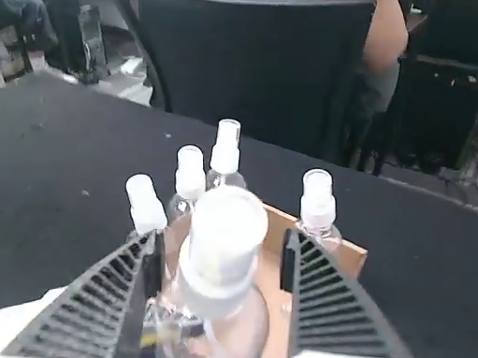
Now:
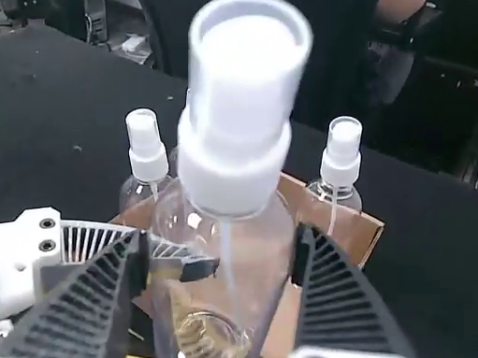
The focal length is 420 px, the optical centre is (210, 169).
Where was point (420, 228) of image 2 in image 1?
[407, 248]
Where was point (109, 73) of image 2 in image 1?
[110, 117]
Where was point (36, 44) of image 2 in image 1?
[40, 93]
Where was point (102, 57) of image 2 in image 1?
[103, 101]
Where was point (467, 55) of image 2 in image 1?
[458, 53]
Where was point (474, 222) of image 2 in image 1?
[458, 238]
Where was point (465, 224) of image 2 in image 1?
[449, 241]
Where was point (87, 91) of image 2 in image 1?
[91, 137]
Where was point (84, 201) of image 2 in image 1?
[96, 247]
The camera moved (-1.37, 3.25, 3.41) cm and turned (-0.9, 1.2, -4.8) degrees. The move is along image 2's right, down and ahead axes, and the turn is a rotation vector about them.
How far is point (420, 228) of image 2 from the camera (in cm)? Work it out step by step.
Match in image 1: (407, 248)
Lens distortion: small
Corrected for the turn = (407, 248) rotated by (0.9, -1.2, 4.8) degrees = (389, 256)
Disparity in x = 389 − 420 = -31 px
Pixels from centre = 389 − 210 = 179 px
Depth = (focal length × move right − pixels from centre × move ahead) / disparity = (420 × (-1.37) − 179 × 3.41) / (-31) = (-575.4 − 610.39) / (-31) = -1185.79 / (-31) = 38.3 cm
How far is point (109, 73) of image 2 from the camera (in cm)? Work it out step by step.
Match in image 1: (110, 117)
Lens distortion: small
Corrected for the turn = (110, 117) rotated by (0.9, -1.2, 4.8) degrees = (105, 101)
Disparity in y = 101 − 73 = 28 px
Pixels from centre = 101 − 169 = -68 px
Depth = (focal length × move down − pixels from centre × move ahead) / disparity = (420 × 3.25 − (-68) × 3.41) / 28 = (1365 − (-231.88)) / 28 = 1596.88 / 28 = 57.0 cm
